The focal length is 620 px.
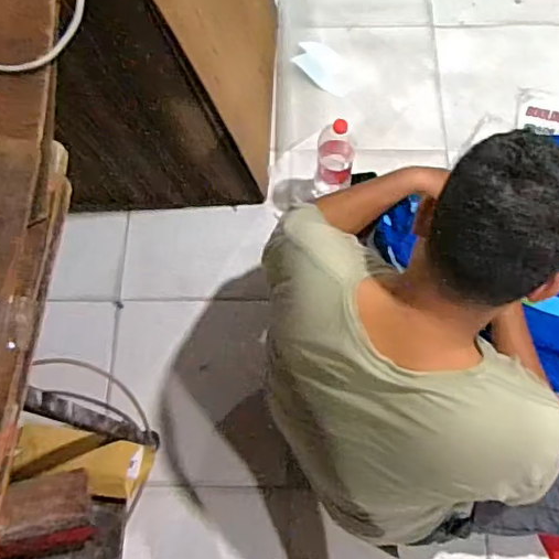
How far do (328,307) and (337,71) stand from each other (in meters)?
1.001

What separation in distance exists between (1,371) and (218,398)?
2.548 feet

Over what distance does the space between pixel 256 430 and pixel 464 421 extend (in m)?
0.633

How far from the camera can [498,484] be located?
85.7cm

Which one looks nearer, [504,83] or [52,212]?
[52,212]

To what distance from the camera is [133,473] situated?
44.71 inches

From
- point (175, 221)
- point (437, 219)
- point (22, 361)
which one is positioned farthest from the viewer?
point (175, 221)

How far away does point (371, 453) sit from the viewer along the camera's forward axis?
907mm

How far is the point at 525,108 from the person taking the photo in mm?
1602

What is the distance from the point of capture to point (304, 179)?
61.27 inches

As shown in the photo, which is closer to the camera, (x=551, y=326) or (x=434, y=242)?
(x=434, y=242)

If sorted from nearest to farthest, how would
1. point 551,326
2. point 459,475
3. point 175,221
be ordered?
point 459,475 < point 551,326 < point 175,221

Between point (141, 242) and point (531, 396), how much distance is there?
1.011 meters

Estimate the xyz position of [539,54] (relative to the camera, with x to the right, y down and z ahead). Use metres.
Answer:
(0.722, -0.629, 1.661)

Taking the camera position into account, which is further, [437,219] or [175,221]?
[175,221]

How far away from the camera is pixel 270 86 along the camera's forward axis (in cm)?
158.7

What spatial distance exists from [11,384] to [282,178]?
103.8 centimetres

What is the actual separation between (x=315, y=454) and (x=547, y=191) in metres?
0.572

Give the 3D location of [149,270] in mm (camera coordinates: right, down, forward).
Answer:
(-314, -29, 1509)

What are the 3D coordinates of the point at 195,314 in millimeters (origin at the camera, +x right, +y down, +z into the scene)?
(-196, 75, 1473)

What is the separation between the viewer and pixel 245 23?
4.382ft

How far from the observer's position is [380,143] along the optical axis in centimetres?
155.8

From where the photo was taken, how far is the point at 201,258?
153.7cm
